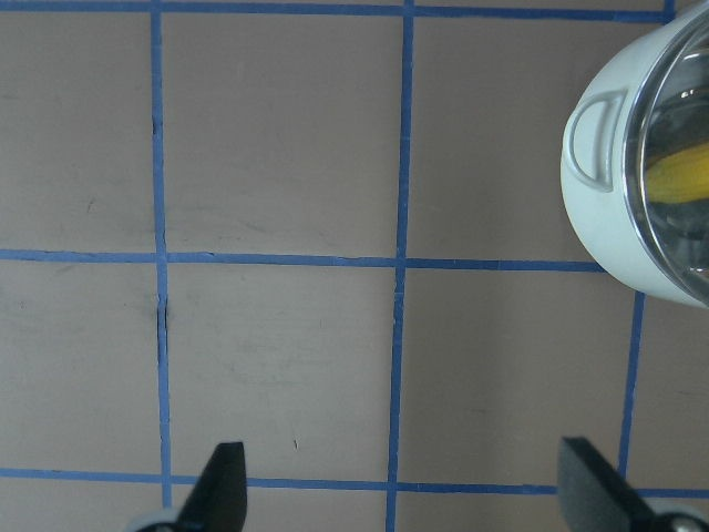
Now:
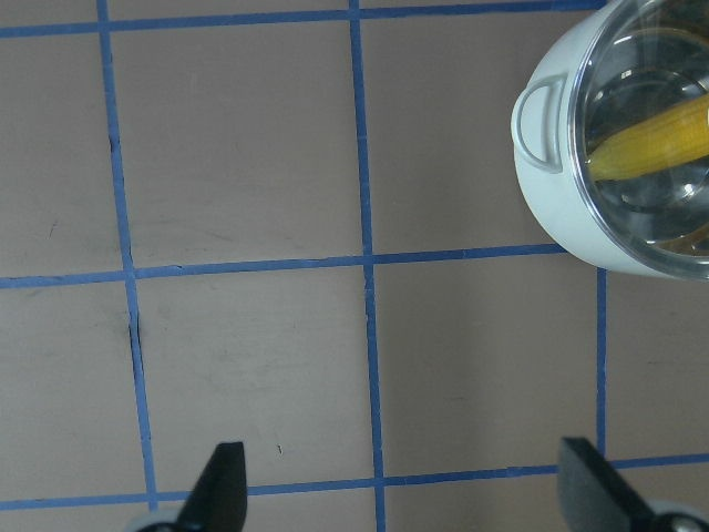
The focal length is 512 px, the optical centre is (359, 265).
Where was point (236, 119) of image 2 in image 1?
[280, 110]
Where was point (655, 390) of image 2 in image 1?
[683, 421]
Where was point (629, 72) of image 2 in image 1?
[691, 92]
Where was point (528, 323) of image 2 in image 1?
[559, 340]
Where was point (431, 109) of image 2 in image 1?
[478, 114]
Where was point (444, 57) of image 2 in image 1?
[497, 62]
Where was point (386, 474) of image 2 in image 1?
[399, 479]
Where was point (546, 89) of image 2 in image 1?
[603, 104]
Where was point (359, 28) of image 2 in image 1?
[412, 25]
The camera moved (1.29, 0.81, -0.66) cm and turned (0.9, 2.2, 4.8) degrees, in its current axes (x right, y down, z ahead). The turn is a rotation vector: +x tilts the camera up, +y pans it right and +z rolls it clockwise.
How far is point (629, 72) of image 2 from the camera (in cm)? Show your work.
In image 1: (691, 92)
Lens distortion: small
With the camera's turn undone = (691, 92) rotated by (-0.9, -2.2, -4.8) degrees = (647, 79)
Disparity in x = 647 - 629 = 18 px
Pixels from centre = 647 - 359 = 288 px
Depth = (focal length × move right - pixels from centre × move ahead) / disparity = (512 × 1.29 - 288 × (-0.66)) / 18 = (660.48 - (-190.08)) / 18 = 850.56 / 18 = 47.3 cm
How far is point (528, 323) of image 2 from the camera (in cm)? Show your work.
In image 1: (559, 340)
Lens distortion: small
With the camera's turn undone = (559, 340) rotated by (-0.9, -2.2, -4.8) degrees = (543, 331)
Disparity in x = 543 - 528 = 15 px
Pixels from centre = 543 - 359 = 184 px
Depth = (focal length × move right - pixels from centre × move ahead) / disparity = (512 × 1.29 - 184 × (-0.66)) / 15 = (660.48 - (-121.44)) / 15 = 781.92 / 15 = 52.1 cm
